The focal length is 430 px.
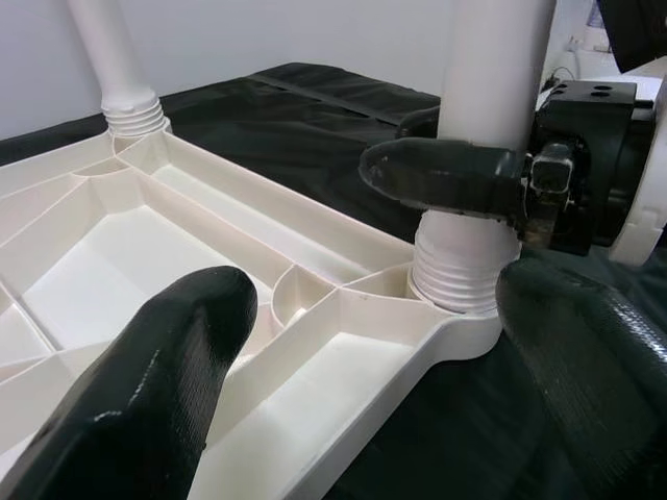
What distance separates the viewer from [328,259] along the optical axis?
0.907 feet

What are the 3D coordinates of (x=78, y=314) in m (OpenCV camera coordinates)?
(-0.148, 0.038, 0.241)

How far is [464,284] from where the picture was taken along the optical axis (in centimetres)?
20.0

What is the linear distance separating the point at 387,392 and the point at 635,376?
0.424 feet

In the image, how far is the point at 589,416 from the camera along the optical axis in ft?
0.228

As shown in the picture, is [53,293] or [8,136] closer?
[53,293]

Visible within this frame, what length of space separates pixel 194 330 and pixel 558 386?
0.066m

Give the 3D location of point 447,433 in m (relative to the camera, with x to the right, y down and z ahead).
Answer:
(0.052, 0.087, 0.198)

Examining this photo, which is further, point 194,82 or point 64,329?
point 194,82

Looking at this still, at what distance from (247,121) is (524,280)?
0.502 metres

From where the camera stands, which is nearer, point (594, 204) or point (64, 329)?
point (594, 204)

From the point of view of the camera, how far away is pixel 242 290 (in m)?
0.093

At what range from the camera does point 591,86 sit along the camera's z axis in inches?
6.05

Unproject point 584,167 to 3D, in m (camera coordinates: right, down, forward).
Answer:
(0.082, -0.027, 0.139)

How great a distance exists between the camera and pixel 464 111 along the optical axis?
0.537ft

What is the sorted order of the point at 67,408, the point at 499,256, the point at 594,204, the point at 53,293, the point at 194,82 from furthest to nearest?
the point at 194,82 → the point at 53,293 → the point at 499,256 → the point at 594,204 → the point at 67,408

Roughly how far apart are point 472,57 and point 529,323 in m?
0.109

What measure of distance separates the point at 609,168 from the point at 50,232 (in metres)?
0.314

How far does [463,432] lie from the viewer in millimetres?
199

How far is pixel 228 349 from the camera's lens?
0.089 metres

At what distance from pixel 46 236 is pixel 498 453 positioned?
0.296 meters

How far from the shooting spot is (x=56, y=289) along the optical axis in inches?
10.21

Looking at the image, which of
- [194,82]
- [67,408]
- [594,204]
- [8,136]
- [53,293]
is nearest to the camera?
[67,408]
